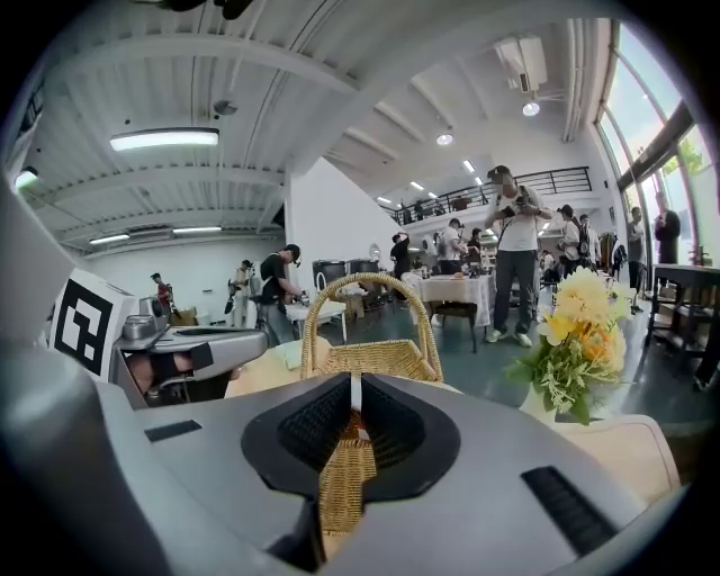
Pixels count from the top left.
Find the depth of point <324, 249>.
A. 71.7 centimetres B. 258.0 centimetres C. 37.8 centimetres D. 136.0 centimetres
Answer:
B
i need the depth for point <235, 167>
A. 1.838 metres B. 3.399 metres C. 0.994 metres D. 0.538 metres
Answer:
A
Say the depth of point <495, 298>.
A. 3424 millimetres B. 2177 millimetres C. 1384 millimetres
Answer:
C
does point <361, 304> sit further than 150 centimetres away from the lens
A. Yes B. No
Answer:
A
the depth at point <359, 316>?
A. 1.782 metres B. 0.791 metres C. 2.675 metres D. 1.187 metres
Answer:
C
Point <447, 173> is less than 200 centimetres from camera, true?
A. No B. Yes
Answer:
A
